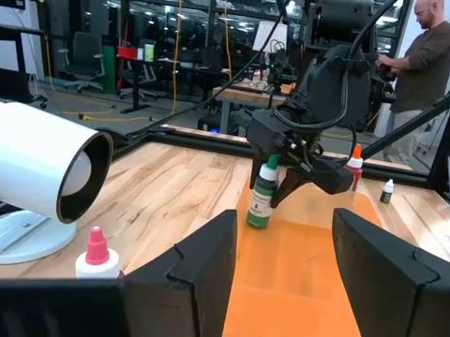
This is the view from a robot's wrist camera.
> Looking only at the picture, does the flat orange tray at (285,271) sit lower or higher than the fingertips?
lower
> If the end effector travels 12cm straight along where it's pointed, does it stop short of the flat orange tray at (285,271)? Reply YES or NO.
YES
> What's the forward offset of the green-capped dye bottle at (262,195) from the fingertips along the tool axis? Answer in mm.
297mm
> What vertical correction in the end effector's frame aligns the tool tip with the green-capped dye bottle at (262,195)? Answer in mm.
123mm down
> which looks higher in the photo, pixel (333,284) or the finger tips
the finger tips
